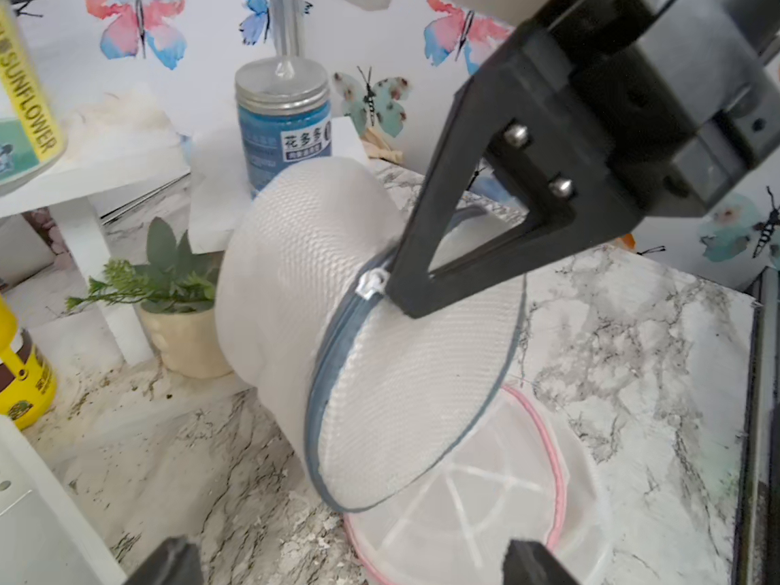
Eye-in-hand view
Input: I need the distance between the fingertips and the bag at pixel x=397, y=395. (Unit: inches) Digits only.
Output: 3.9
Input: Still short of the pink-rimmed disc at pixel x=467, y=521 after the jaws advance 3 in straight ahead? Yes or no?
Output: Yes
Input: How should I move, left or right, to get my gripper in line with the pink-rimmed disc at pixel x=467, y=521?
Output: right
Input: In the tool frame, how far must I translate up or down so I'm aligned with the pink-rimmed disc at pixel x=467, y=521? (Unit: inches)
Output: down: 6.7
